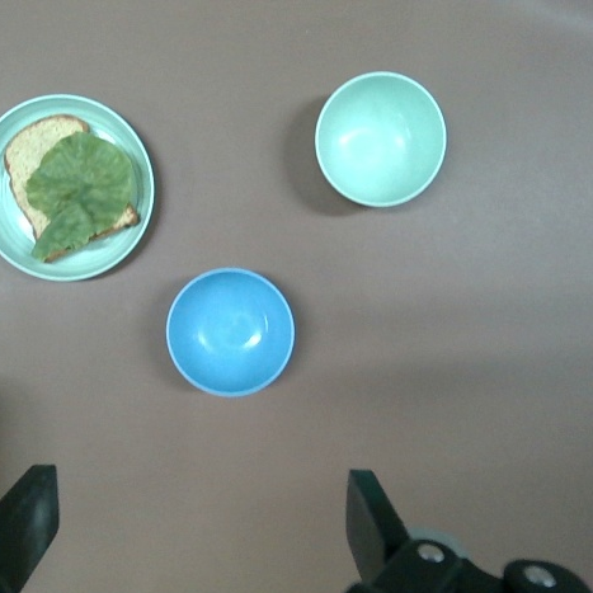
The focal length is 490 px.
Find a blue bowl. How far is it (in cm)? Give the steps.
Location: (231, 323)
Edge pixels: (230, 268), (230, 396)
Size in the image = 396 − 268 = 128 px
Real size ≈ 13.7 cm
Distance from the camera = focal length × real size ÷ size in the image = 490 × 13.7 ÷ 128 = 52.4 cm
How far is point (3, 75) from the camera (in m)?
0.546
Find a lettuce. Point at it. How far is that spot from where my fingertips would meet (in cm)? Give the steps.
Where the fingertips would meet: at (202, 496), depth ≈ 16.4 cm
Lettuce: at (81, 184), depth ≈ 52.9 cm
Forward = object depth − fingertip depth = 52.9 − 16.4 = 36.5 cm
Right of the fingertips ≈ -15.3 cm
Down from the fingertips ≈ -19.7 cm
Total distance = √(forward² + right² + down²) = √(36.5² + (-15.3)² + (-19.7)²) = 44.2 cm
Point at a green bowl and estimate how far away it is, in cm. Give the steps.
Location: (380, 136)
Edge pixels: (333, 92), (427, 186)
Size in the image = √((427 − 333)² + (186 − 92)²) = 133 px
Real size ≈ 13.6 cm
Distance from the camera = focal length × real size ÷ size in the image = 490 × 13.6 ÷ 133 = 50.1 cm
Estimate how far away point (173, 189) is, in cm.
56.0
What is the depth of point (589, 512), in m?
0.592
